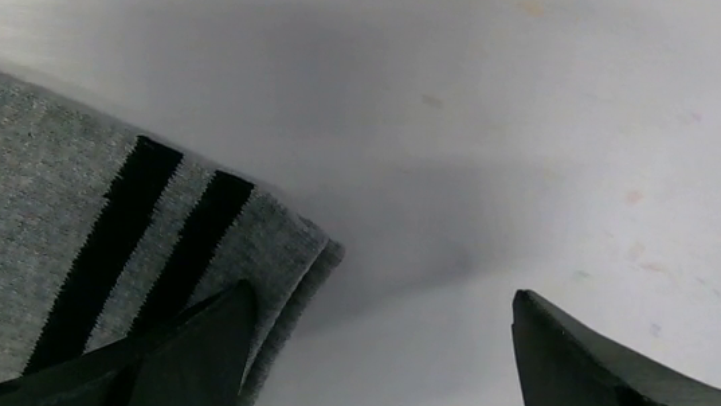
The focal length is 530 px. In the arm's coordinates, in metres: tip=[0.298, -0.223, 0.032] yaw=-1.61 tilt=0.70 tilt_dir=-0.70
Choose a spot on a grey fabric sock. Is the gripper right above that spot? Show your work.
Grey fabric sock: pixel (106, 231)
Going straight down, the gripper lands at: (349, 267)
Error right in the image ≈ -0.066 m
Error up in the image ≈ 0.023 m
Image right, in the arm's axes = (cos(yaw), sin(yaw)) = (cos(-1.61), sin(-1.61)) = (-0.039, -0.999)
Image up, in the arm's axes = (-sin(yaw), cos(yaw)) = (0.999, -0.039)
Move = error right × image right + error up × image up = -0.066 × (-0.039, -0.999) + 0.023 × (0.999, -0.039) = (0.026, 0.065) m
Target = tip + move = (0.298, -0.223) + (0.026, 0.065) = (0.324, -0.158) m
Distance to move = √(0.026² + 0.065²) = 0.070 m
Lined up (within 0.02 m)? 0.070 ≥ 0.02, so no
